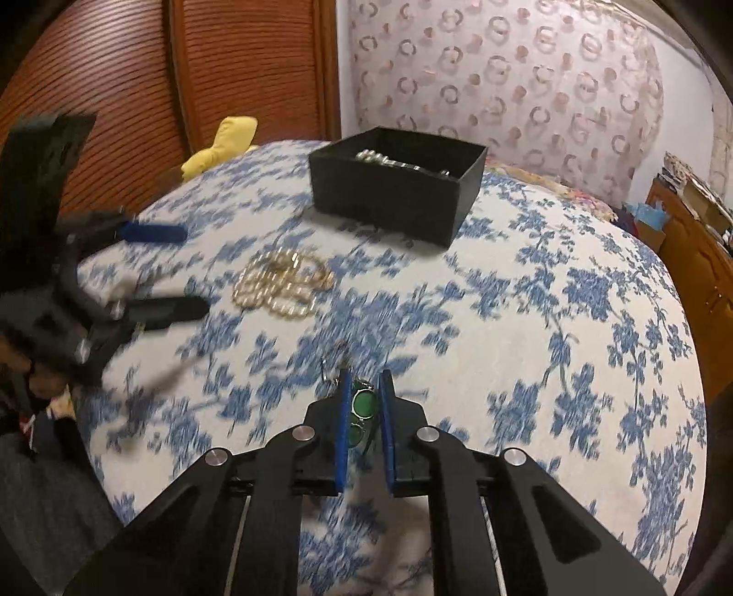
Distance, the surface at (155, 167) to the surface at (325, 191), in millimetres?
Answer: 808 millimetres
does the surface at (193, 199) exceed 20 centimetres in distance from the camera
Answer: Yes
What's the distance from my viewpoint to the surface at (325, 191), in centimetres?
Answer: 22.7 centimetres
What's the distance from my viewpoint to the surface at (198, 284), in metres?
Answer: 0.189 metres
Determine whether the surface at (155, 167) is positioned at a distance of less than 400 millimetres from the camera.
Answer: No
